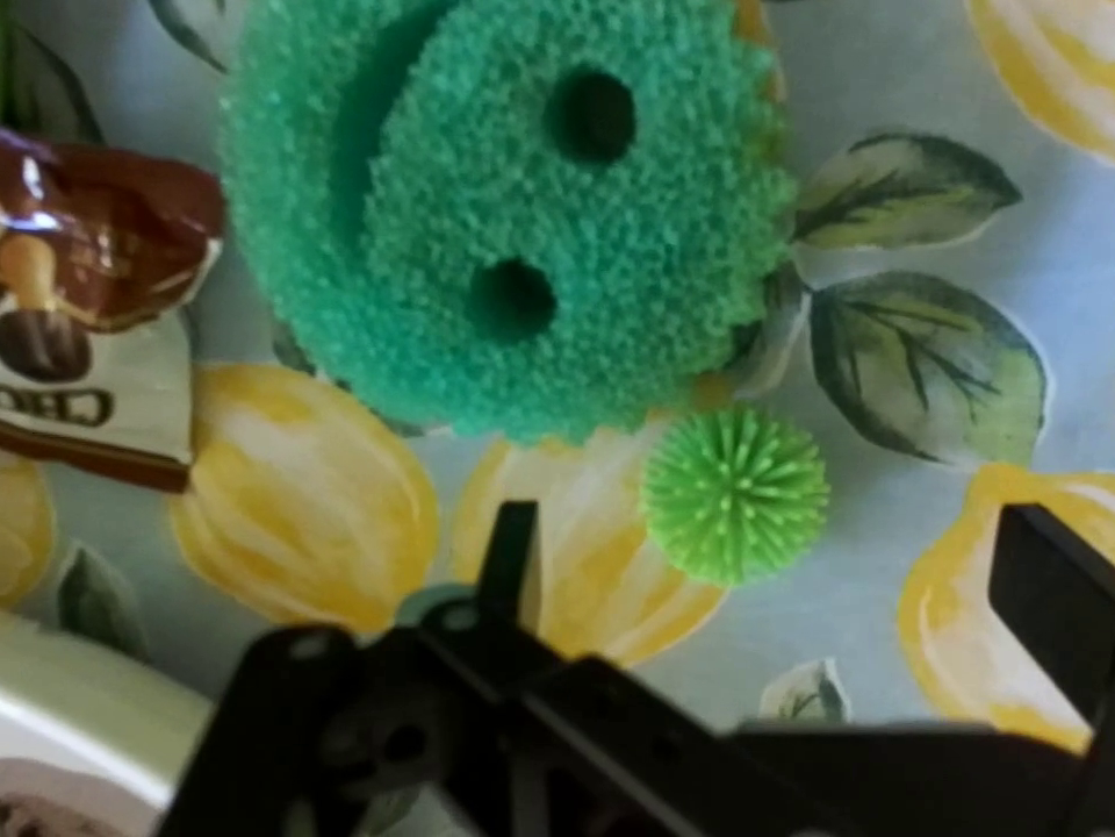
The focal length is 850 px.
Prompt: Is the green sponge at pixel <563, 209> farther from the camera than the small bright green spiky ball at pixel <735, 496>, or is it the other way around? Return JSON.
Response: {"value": "small bright green spiky ball"}

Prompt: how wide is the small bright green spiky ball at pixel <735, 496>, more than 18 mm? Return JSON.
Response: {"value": true}

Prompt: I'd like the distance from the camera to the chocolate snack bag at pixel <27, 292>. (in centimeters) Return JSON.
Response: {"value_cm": 17.6}

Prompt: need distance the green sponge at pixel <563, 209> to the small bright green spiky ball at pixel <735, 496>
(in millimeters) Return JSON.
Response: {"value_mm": 66}

